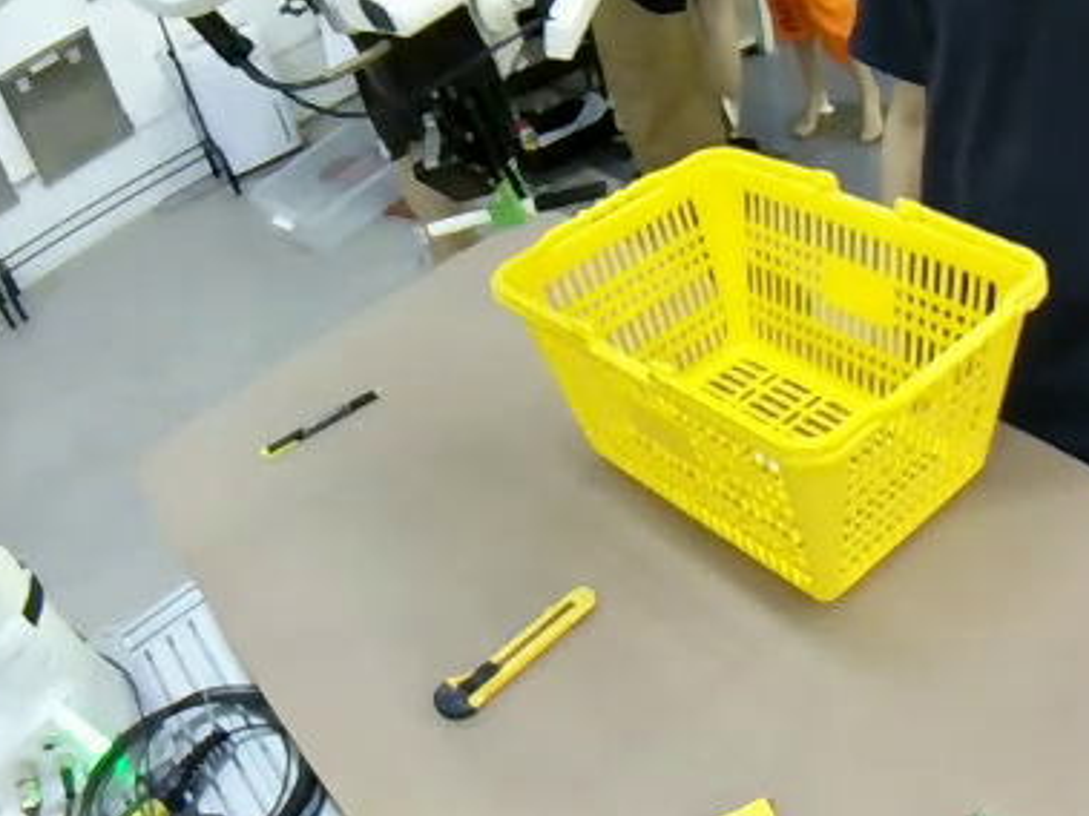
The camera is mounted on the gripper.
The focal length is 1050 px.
Does the basket at pixel (782,349) appear somewhere other than right of the photo's centre? no
If this picture were projected onto a translucent screen, which side would the basket at pixel (782,349) be on for someone watching from behind it: right or left? left
